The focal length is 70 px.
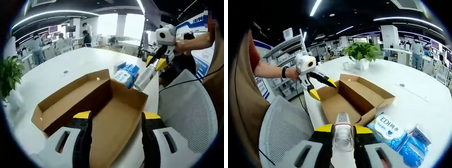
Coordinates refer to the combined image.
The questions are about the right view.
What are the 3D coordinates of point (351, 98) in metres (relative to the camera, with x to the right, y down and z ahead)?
(0.044, 0.039, 0.365)

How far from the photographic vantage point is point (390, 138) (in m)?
0.14

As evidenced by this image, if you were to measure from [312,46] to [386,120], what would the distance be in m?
6.88

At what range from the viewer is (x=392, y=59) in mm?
3132

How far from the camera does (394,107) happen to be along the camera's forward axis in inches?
11.54

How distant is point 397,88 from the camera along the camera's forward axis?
15.34 inches

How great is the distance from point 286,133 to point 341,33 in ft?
23.05

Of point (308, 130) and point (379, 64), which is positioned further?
point (379, 64)

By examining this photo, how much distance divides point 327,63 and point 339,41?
581.5cm

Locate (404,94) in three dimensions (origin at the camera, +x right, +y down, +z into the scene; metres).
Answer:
(0.373, 0.026, 0.332)

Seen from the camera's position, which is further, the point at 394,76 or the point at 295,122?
the point at 394,76

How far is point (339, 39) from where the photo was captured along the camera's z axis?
18.395 ft

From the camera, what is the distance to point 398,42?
309.1 centimetres

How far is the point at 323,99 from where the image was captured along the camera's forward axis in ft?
1.44

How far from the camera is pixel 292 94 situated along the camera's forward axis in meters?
1.99

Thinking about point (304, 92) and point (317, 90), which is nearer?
point (317, 90)

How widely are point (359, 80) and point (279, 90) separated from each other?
8.821ft
